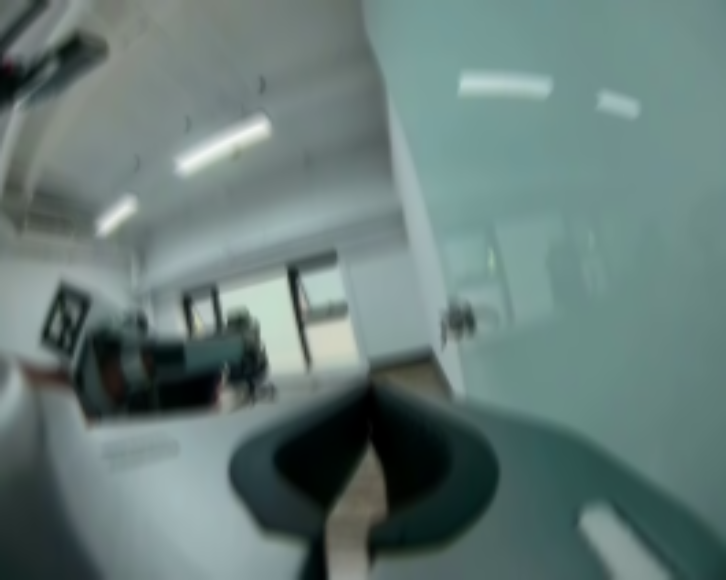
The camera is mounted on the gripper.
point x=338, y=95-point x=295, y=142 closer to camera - point x=338, y=95
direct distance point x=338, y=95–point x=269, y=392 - 3.55 metres
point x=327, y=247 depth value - 2.92 metres
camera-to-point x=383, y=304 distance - 2.88 metres
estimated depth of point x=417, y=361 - 2.82 metres
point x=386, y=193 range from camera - 2.72 metres
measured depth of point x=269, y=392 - 2.58 metres
